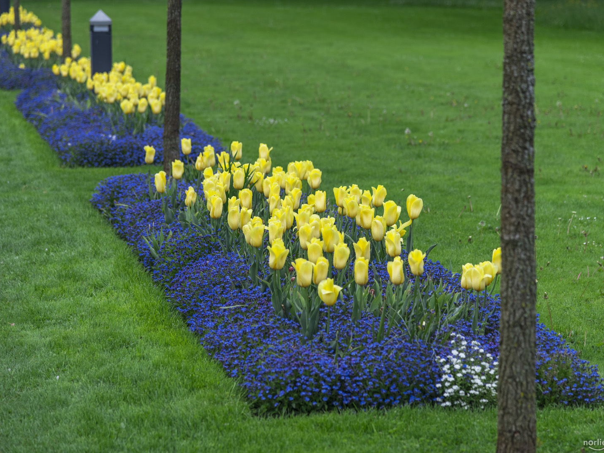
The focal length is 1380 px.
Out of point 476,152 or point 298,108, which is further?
point 298,108

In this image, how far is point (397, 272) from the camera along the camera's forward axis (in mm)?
9401

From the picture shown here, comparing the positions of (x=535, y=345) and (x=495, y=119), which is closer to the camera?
(x=535, y=345)

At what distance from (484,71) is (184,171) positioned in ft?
74.3

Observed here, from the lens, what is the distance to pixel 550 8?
198 feet

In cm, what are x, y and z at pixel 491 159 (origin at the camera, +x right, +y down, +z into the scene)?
(316, -112, 2293)

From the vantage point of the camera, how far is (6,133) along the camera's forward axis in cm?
2452

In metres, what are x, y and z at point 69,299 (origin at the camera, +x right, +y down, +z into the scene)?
(-2.03, 0.64, 12.04)

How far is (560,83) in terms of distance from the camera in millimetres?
34536

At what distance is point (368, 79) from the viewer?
37266 millimetres

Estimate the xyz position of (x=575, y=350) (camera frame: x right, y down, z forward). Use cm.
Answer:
(206, 93, 1034)

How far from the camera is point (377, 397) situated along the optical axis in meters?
8.79

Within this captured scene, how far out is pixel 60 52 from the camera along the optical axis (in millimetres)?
33180

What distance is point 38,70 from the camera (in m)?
31.9

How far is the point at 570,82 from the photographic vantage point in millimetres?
34845

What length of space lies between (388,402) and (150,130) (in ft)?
44.7

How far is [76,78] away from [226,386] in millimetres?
17962

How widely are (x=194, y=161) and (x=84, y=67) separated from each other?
771cm

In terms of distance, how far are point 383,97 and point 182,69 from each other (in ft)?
29.3

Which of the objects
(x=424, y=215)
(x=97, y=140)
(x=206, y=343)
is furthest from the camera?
(x=97, y=140)

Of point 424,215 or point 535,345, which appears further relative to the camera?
point 424,215

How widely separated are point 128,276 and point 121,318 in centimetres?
167

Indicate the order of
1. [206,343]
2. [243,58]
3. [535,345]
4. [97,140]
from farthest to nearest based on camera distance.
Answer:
[243,58]
[97,140]
[206,343]
[535,345]
